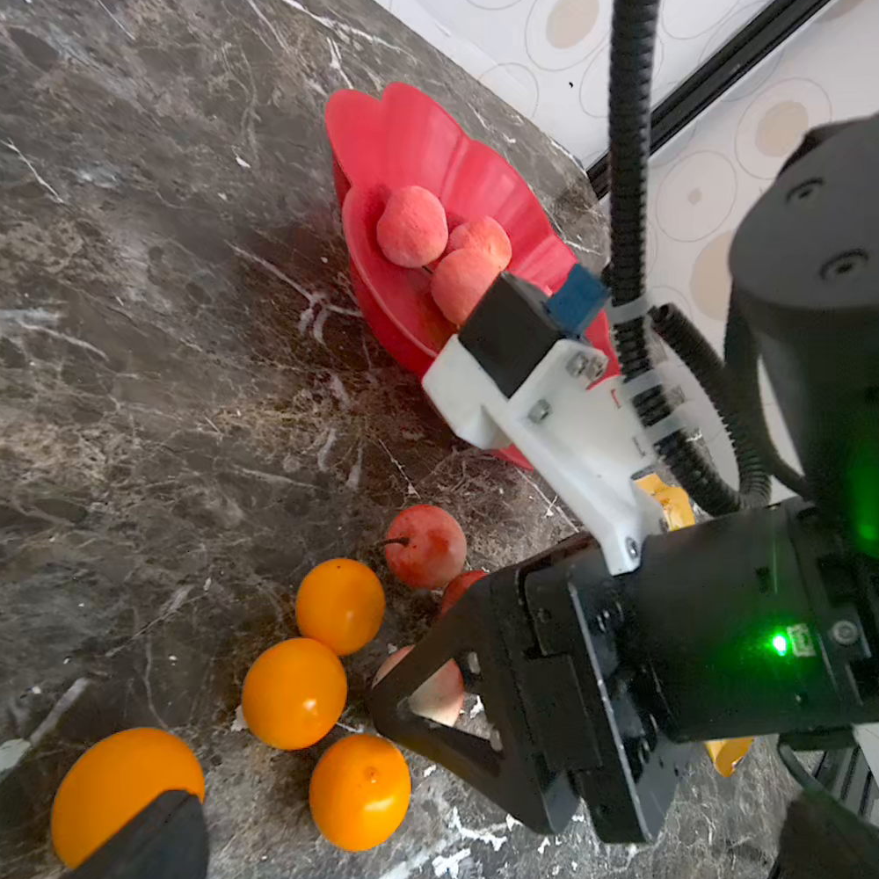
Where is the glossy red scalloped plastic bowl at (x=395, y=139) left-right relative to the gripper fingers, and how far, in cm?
5.6 cm to the left.
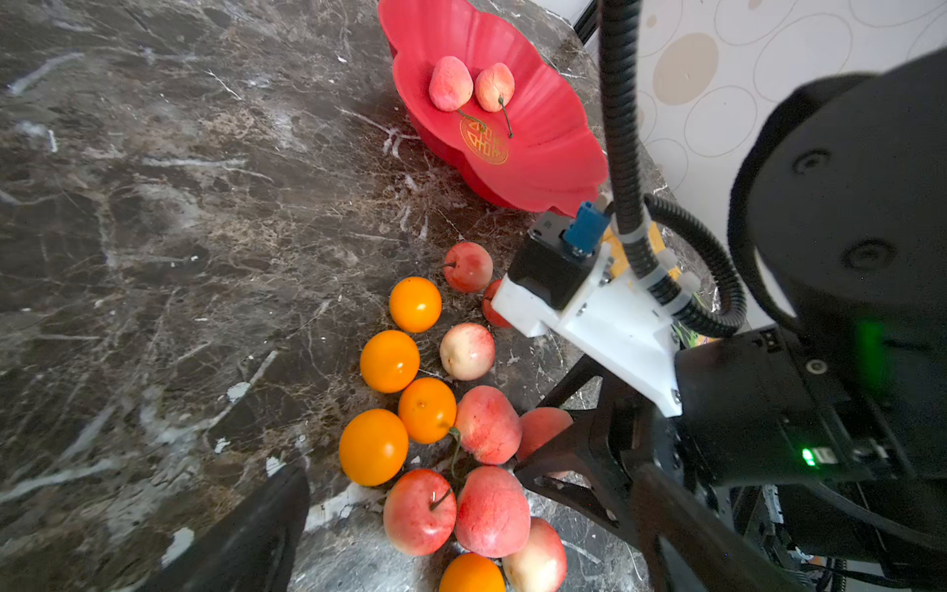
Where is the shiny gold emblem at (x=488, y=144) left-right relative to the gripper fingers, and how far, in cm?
2.1 cm to the right.
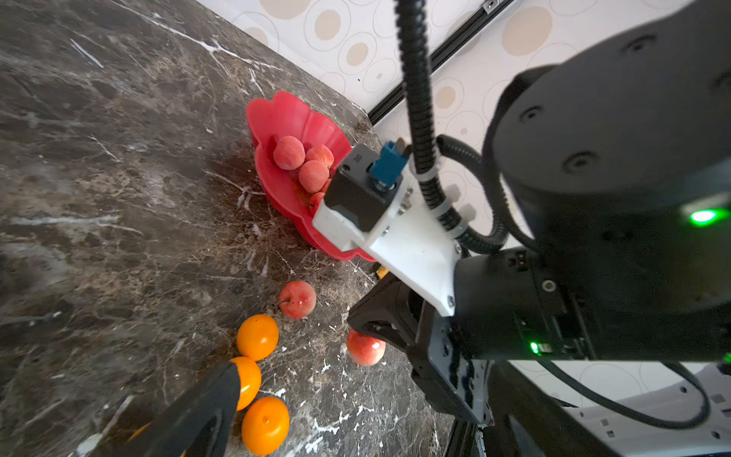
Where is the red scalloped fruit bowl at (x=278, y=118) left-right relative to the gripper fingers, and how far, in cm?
11.4 cm to the left.
